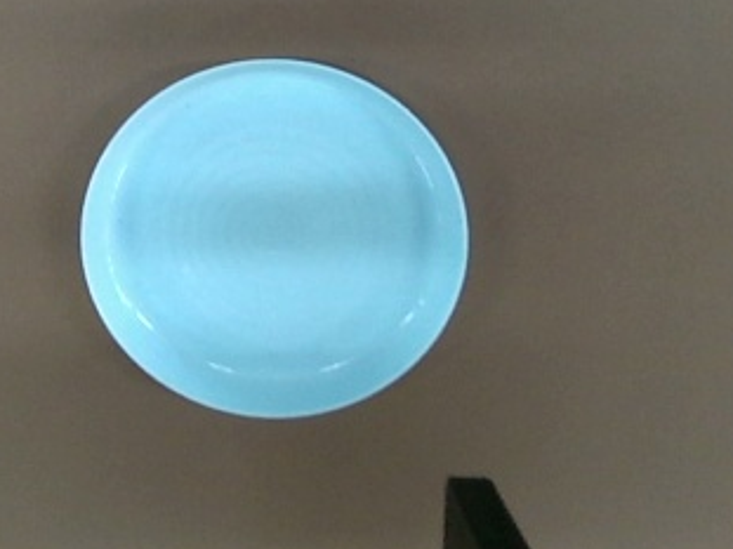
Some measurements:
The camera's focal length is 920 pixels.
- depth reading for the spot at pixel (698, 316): 486 millimeters
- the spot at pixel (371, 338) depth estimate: 472 millimeters
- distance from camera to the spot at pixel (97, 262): 440 millimeters
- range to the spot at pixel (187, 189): 436 millimeters
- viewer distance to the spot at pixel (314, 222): 448 millimeters
